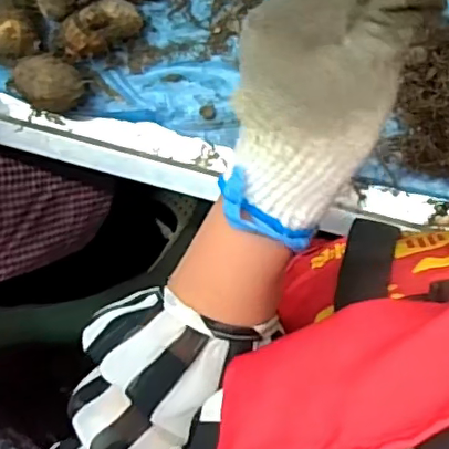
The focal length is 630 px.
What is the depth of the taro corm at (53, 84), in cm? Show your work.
Edge pixels: (11, 84), (87, 84)
Physical size ≈ 6.2 cm
Apparent size = 87 - 11 = 76 px
Distance from the camera = focal length × physical size / apparent size = 630 × 6.2 / 76 = 51.4 cm
